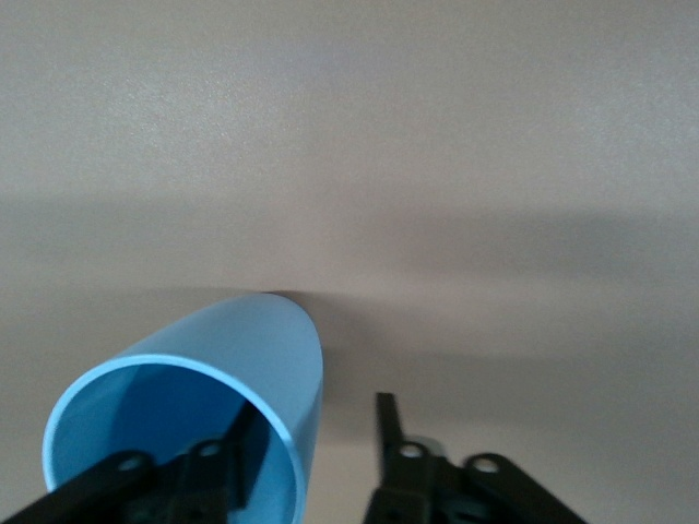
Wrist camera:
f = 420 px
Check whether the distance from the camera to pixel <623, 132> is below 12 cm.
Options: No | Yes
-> No
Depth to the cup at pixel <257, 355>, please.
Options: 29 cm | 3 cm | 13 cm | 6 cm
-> 13 cm
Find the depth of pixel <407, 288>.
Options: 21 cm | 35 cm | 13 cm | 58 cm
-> 21 cm
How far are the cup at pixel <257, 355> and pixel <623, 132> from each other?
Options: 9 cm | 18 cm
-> 18 cm
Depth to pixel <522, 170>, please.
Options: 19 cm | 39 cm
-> 19 cm
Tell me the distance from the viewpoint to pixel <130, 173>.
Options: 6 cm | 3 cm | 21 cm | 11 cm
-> 21 cm
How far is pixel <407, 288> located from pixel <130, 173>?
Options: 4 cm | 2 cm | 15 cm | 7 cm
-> 15 cm
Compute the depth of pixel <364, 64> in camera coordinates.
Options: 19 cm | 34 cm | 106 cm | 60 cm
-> 19 cm
